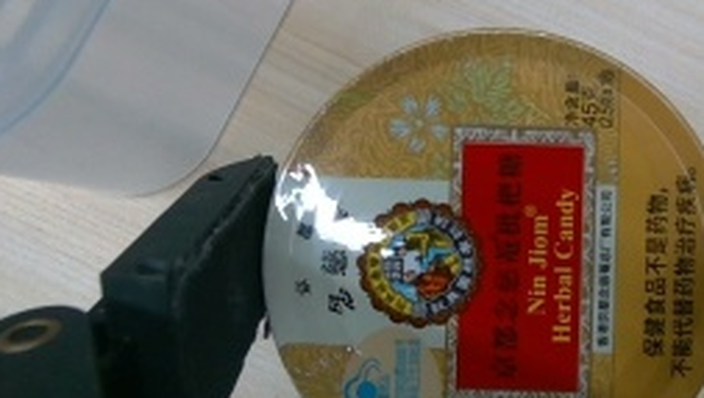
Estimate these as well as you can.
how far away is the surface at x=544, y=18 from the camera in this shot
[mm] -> That's 193 millimetres.
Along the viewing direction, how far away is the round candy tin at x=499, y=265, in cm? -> 7.5 centimetres from the camera.
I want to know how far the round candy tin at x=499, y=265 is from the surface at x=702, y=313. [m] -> That's roughly 0.027 metres.
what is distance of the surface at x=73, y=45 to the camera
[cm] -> The depth is 20.7 centimetres.
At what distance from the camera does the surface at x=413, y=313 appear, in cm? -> Around 7.6 centimetres.
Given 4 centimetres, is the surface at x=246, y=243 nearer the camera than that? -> no
